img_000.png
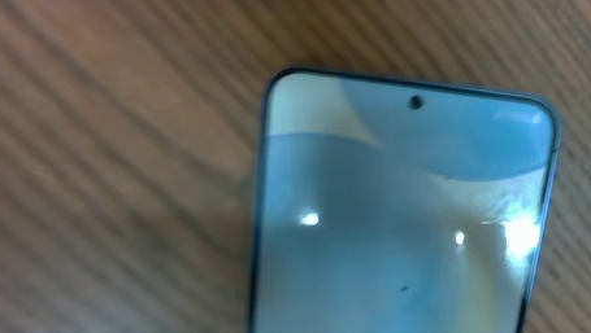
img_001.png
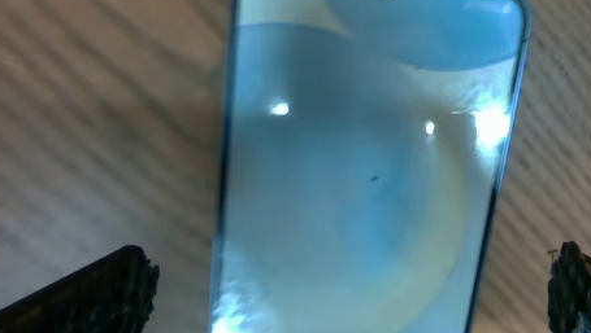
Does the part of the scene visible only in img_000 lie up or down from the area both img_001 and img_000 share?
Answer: Up
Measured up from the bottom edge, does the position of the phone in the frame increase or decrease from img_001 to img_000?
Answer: Decrease
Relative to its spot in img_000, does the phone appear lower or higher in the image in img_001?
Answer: Higher
